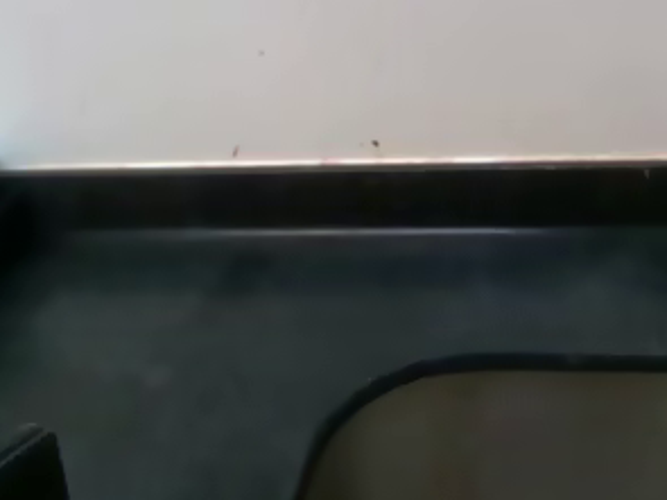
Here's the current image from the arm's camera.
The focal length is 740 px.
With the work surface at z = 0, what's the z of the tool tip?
169 mm.
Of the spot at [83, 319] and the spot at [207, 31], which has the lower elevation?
The spot at [83, 319].
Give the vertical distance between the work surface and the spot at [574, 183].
33 mm.
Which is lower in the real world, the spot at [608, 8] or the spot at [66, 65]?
The spot at [66, 65].
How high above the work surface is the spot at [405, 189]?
31 mm.
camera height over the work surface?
244 mm.
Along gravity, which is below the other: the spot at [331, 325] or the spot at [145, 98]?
The spot at [331, 325].
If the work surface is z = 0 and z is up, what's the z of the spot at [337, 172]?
44 mm.
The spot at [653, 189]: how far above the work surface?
28 mm.
